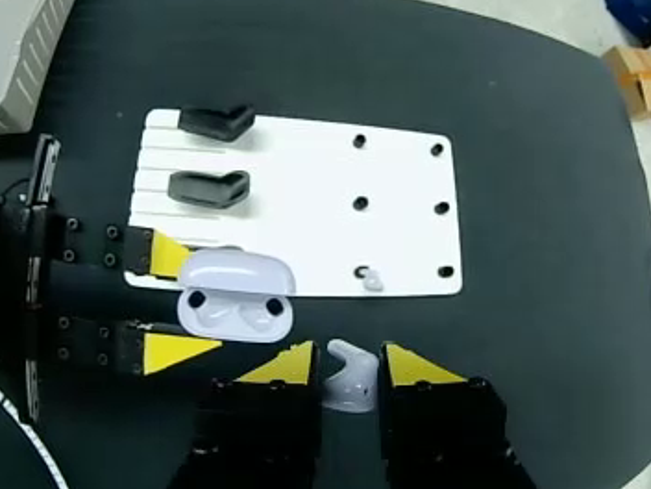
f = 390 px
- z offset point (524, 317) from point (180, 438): 8 centimetres
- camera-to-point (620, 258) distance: 42 centimetres
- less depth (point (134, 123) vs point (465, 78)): point (134, 123)
